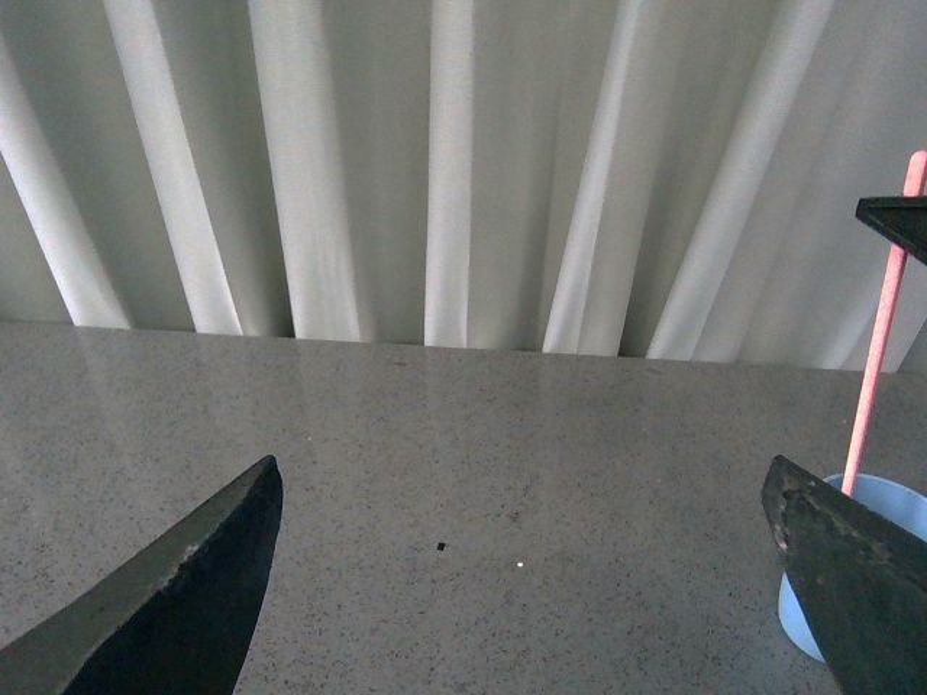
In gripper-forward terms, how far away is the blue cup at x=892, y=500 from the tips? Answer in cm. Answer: 17.6
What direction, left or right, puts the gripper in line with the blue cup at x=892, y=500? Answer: right
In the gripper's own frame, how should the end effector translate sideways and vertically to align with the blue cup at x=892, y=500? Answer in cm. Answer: right: 24.9, down: 17.7
